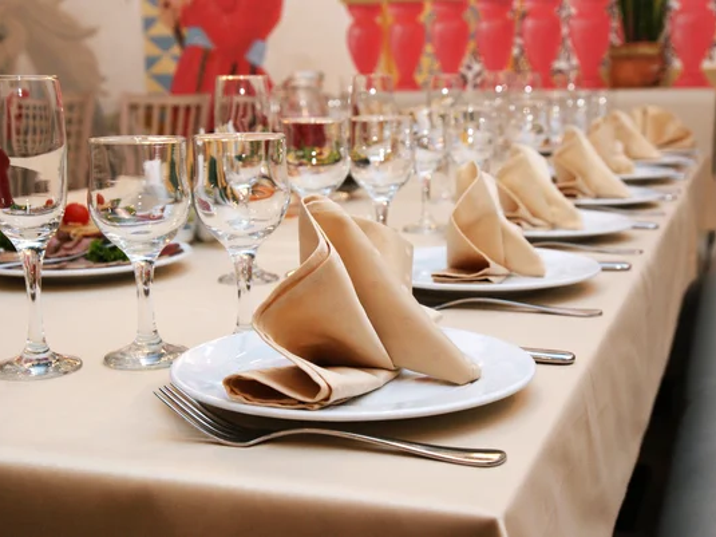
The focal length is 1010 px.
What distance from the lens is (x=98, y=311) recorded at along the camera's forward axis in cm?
104

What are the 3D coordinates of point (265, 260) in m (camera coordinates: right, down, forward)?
(-0.12, -0.01, 1.33)

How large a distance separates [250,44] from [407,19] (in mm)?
1112

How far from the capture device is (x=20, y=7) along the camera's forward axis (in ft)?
20.2

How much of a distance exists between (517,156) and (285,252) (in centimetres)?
37

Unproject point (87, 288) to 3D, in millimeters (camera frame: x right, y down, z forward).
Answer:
(-309, 23, 1161)

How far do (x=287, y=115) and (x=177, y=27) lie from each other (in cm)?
427

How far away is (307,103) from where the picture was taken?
79.3 inches

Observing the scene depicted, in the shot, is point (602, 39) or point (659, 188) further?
point (602, 39)

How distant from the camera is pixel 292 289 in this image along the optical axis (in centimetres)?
71

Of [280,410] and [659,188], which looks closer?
[280,410]

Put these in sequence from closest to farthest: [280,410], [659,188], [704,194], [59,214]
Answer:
[280,410]
[59,214]
[659,188]
[704,194]

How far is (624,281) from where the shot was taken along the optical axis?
1.15 m

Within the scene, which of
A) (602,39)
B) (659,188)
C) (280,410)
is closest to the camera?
(280,410)

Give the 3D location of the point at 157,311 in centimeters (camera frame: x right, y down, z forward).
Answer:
(-21, 4, 104)

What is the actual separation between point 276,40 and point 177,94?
1.07 m

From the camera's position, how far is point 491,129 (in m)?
1.63

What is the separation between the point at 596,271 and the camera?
1.12m

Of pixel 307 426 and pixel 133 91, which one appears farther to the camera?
pixel 133 91

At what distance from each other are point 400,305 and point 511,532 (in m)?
0.26

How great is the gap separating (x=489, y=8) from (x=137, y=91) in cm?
293

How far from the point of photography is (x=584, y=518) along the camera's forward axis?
2.38 ft

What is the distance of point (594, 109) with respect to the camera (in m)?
2.84
